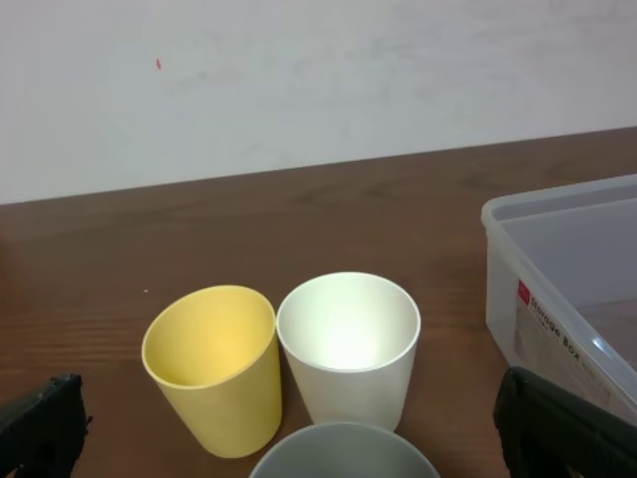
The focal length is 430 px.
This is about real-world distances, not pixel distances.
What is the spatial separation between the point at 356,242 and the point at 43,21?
1.561ft

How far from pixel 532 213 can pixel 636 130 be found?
0.421 metres

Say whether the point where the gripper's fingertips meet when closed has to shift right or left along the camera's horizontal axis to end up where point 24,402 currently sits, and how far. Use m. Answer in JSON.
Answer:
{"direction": "left", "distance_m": 0.044}

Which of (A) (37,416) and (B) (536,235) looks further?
(B) (536,235)

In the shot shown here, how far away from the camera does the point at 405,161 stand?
1.944ft

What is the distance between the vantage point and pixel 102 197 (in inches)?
24.42

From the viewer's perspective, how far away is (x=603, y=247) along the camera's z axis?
30.8 cm

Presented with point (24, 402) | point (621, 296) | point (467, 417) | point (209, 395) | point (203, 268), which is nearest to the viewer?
point (24, 402)

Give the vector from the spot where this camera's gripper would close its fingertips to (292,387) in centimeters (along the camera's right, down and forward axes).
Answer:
(-1.0, 7.0, 20.8)

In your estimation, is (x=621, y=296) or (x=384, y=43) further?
(x=384, y=43)

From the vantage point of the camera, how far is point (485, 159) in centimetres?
57.0

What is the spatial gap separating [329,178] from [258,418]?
15.11 inches

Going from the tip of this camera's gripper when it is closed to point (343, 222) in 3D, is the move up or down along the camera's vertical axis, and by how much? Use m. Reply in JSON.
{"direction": "up", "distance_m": 0.052}

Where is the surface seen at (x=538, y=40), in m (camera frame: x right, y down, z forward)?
(0.258, -0.235, 0.530)

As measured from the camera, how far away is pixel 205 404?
21.5 cm

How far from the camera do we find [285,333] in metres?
0.242

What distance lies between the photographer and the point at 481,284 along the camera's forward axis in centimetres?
37.2

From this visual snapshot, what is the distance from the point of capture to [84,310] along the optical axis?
39.9 cm

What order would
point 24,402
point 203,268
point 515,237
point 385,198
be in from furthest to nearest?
point 385,198
point 203,268
point 515,237
point 24,402

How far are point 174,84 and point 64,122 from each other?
0.177m

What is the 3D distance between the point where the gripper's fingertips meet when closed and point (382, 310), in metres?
0.170

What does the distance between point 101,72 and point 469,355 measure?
1.780 feet

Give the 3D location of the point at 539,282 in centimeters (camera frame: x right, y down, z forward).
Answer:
(11.3, 2.2, 23.1)

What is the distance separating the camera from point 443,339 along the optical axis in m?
0.326

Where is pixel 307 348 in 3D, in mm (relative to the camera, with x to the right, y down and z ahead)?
(-8, 67, 266)

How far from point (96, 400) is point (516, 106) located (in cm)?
57.4

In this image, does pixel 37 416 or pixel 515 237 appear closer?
pixel 37 416
